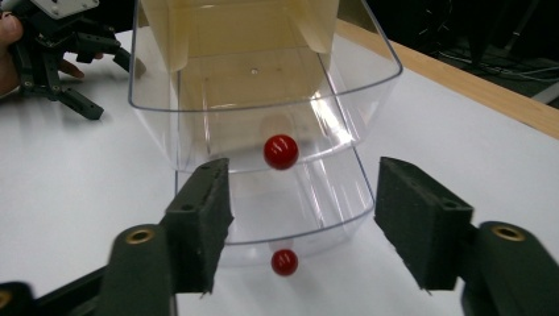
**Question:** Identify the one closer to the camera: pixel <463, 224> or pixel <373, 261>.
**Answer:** pixel <463, 224>

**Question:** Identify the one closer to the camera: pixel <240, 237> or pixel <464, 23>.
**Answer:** pixel <240, 237>

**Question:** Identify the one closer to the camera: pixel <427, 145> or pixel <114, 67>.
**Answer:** pixel <427, 145>

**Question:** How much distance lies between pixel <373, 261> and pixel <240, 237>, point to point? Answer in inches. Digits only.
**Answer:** 4.1

